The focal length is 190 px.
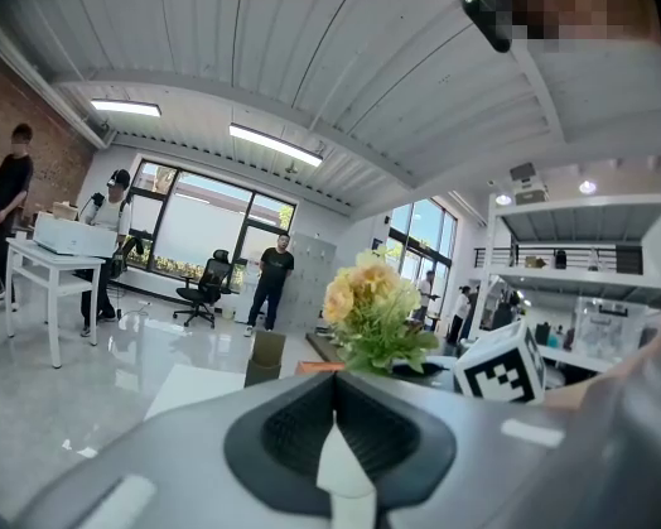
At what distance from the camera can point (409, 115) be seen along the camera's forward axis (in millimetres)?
1567

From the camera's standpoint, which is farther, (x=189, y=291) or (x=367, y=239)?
(x=367, y=239)

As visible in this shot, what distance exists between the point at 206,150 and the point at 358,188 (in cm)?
293.4

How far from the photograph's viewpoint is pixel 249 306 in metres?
2.984

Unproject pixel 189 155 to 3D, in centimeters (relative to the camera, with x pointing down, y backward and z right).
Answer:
(-206.1, -283.1, -259.7)

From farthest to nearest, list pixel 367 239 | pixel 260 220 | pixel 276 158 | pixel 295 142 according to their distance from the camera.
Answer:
pixel 367 239 > pixel 260 220 > pixel 276 158 > pixel 295 142

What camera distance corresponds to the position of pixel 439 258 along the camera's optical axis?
5.309 meters

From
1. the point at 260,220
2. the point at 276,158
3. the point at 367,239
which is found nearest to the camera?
the point at 276,158

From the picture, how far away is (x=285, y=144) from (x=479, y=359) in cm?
244.7

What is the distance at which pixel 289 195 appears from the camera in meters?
3.764

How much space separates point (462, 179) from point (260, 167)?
3.292 meters

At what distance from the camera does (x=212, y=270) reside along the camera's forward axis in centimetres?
274.4

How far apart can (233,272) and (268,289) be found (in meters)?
1.314

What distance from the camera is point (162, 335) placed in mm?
1691

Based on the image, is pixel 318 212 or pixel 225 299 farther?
pixel 318 212

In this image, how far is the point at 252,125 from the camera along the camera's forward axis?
7.140ft

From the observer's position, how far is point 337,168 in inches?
113.33

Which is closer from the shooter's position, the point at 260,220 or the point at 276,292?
the point at 276,292

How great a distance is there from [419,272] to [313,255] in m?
3.364

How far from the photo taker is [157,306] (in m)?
2.401

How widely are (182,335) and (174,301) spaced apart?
4.705 ft

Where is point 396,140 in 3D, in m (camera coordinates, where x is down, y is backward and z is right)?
(-1.457, -1.974, 0.771)

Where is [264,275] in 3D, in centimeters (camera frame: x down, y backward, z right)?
(16.1, -269.2, -96.7)
